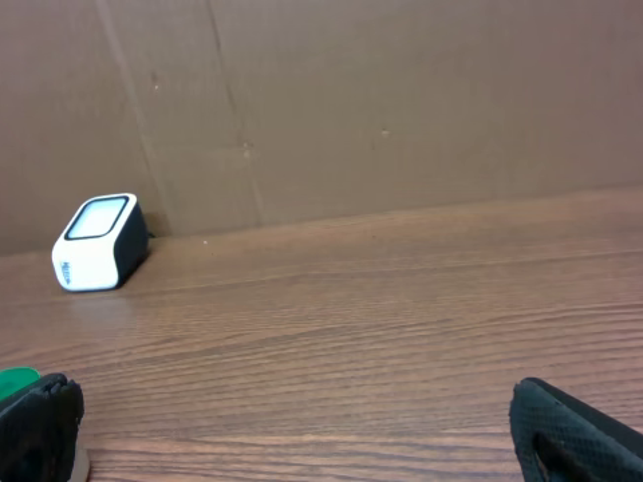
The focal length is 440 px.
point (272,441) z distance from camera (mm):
306
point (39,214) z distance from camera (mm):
695
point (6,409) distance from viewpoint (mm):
70
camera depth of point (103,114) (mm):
605
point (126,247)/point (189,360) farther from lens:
point (126,247)
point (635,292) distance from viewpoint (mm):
390
